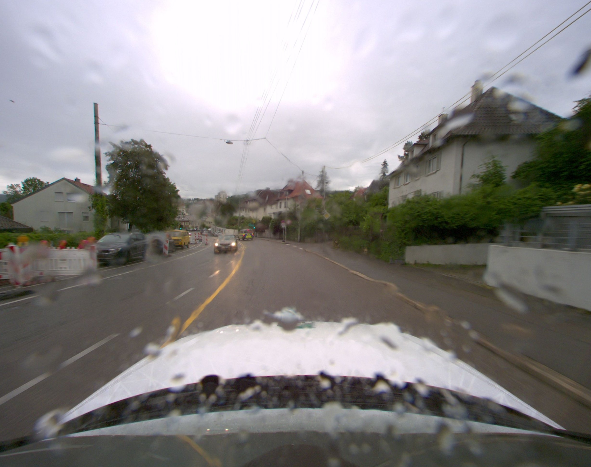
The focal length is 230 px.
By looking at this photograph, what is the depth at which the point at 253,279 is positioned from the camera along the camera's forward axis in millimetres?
7613

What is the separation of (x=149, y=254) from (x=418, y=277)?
15.5 m

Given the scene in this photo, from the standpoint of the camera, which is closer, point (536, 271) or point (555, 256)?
point (555, 256)

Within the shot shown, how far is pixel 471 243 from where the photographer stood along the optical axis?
9983 mm

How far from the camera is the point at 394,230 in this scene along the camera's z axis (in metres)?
11.8

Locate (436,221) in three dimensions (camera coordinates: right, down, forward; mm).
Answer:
(5886, -495, 9814)

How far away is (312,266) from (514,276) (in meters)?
6.52

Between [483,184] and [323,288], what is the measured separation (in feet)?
39.5

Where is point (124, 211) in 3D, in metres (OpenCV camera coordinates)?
(-24.62, -3.14, 33.46)

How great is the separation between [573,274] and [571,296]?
1.35ft

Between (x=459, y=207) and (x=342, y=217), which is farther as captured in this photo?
(x=342, y=217)

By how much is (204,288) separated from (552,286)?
7.87 m

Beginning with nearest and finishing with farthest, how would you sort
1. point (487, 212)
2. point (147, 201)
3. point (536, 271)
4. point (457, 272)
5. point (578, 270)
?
point (578, 270) → point (536, 271) → point (457, 272) → point (487, 212) → point (147, 201)

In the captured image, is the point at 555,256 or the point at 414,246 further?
the point at 414,246

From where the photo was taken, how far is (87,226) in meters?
33.9

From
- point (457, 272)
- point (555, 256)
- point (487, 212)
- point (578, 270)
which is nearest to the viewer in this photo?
point (578, 270)

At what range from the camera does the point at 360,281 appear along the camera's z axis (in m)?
7.23

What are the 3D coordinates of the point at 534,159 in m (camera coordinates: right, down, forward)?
(14.92, -4.58, 14.75)

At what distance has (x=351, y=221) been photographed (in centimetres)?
2018

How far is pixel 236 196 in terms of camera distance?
42167 millimetres

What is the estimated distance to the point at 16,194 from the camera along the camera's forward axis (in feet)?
171

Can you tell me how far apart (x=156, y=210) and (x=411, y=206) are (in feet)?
112

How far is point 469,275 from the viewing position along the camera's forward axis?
7717mm
